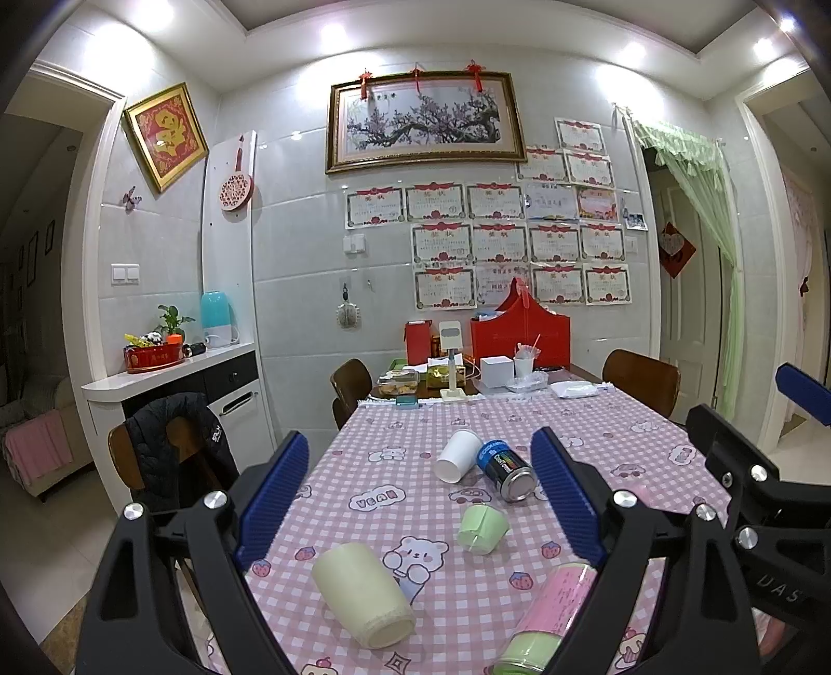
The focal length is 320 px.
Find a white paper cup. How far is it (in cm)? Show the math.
Location: (457, 456)
Endpoints: (444, 447), (474, 466)
Apparent span = √((474 − 444)² + (466 − 447)²) = 36 px
Real span ≈ 6.2 cm
Depth = focal length × real span / apparent span = 320 × 6.2 / 36 = 55.1 cm
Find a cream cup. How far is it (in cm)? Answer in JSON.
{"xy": [361, 592], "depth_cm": 22.8}
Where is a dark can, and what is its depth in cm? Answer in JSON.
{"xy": [507, 470], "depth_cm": 44.3}
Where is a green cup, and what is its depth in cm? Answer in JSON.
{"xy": [482, 528], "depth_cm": 33.3}
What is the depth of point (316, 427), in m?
1.566
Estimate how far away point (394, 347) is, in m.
1.472
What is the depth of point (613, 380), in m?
1.062
